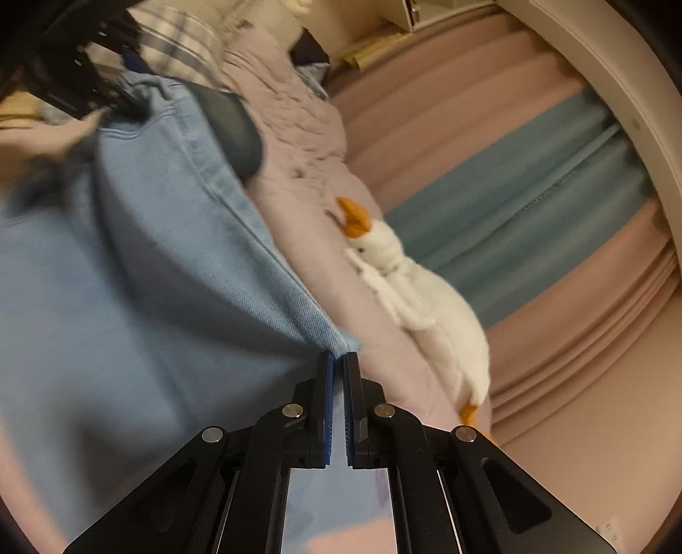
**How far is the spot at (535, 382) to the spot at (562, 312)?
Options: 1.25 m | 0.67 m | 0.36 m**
0.36 m

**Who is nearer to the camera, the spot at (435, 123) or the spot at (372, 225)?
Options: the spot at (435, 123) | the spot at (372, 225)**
the spot at (372, 225)

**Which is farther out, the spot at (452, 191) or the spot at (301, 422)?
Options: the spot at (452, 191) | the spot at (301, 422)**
the spot at (452, 191)

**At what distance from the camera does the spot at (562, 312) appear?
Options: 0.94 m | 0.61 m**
0.94 m

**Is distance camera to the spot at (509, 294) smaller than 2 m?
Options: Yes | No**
Yes

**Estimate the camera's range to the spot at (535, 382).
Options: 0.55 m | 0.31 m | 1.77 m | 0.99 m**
0.99 m

